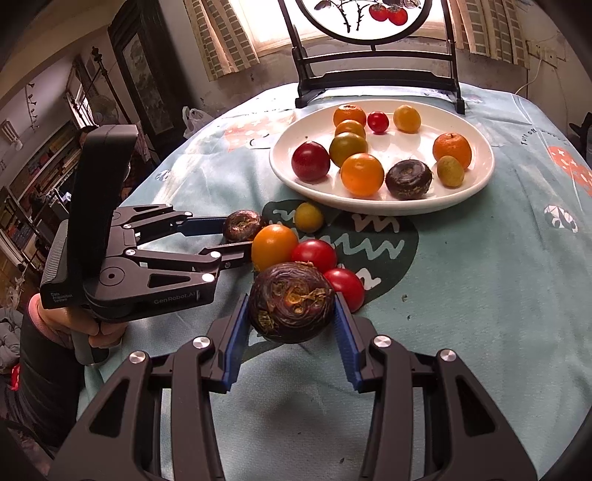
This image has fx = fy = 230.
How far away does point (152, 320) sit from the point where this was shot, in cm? It's about 17.8 cm away.
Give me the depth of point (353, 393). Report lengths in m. 0.107 m or so.
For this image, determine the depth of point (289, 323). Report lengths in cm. I'd say 10.3 cm.
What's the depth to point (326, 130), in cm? The depth is 30.1 cm.
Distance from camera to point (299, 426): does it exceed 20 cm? nope
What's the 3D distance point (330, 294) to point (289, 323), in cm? About 2.6 cm apart.
